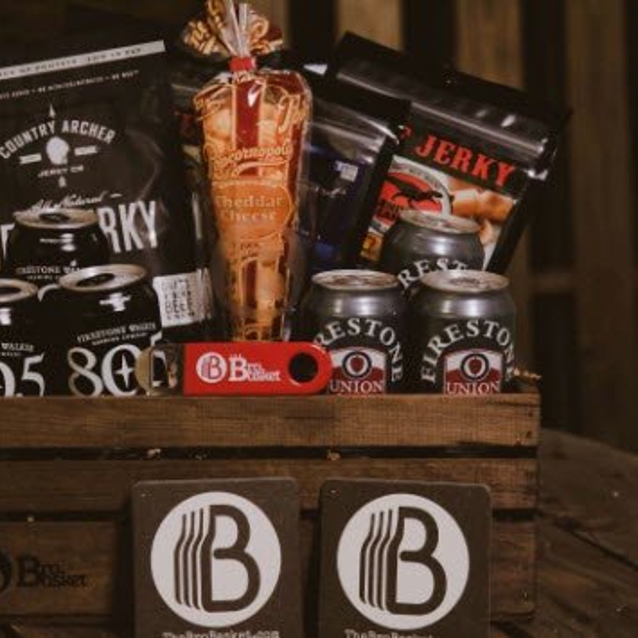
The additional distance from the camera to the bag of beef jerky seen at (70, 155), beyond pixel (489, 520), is twenty-five centimetres.
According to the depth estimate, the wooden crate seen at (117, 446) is one hundred thirty-two centimetres from the camera.
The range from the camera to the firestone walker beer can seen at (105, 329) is one hundred thirty-three centimetres.
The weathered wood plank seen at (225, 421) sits one hundred thirty-one centimetres from the camera.
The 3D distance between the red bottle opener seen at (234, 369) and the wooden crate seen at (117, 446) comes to nine centimetres.
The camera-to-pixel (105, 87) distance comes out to one hundred fifty-five centimetres.
